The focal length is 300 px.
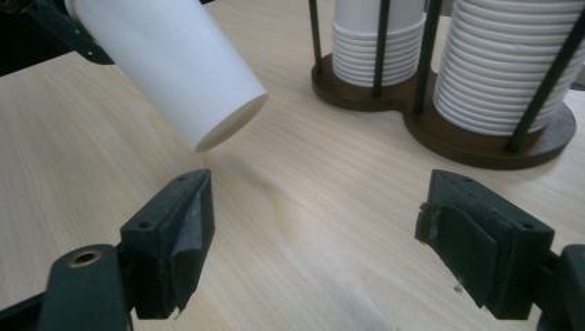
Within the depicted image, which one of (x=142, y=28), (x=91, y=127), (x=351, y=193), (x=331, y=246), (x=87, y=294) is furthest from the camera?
(x=91, y=127)

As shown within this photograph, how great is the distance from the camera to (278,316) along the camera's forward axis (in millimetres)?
141

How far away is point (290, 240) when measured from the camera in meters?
0.170

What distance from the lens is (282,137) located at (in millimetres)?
238

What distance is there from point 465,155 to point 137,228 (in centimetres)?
19.0

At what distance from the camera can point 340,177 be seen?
19.9 centimetres

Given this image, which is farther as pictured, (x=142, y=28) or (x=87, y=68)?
(x=87, y=68)

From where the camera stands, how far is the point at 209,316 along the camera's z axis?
0.145 meters

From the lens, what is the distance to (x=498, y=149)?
0.183 meters

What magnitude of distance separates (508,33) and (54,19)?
0.744 ft

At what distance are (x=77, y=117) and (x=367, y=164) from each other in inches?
11.36

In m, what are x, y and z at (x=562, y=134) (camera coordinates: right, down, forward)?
(0.171, -0.020, 0.188)

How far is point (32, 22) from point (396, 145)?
0.217m

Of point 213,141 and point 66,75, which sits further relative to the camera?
point 66,75

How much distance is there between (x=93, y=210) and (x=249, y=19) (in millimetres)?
370

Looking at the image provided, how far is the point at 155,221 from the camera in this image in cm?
6.5

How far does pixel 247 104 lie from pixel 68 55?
17.33 inches

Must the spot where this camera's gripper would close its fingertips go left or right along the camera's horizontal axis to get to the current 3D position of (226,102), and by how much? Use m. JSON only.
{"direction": "left", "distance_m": 0.041}

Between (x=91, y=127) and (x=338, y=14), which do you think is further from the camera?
(x=91, y=127)

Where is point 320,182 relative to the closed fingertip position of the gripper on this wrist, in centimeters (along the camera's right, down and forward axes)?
(1.0, 0.5, 8.5)

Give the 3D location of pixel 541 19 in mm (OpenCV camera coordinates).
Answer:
(120, -70, 143)

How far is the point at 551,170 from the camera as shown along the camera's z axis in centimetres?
18.0

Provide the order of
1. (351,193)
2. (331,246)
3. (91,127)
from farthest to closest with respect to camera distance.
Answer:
(91,127) → (351,193) → (331,246)

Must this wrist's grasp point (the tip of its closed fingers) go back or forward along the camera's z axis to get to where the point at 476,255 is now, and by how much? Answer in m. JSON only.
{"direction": "back", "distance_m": 0.040}

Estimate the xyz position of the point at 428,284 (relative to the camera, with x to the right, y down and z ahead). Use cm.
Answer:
(6.5, 5.7, 14.2)

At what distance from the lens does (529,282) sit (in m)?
0.066

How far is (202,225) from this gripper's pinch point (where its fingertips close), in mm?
47
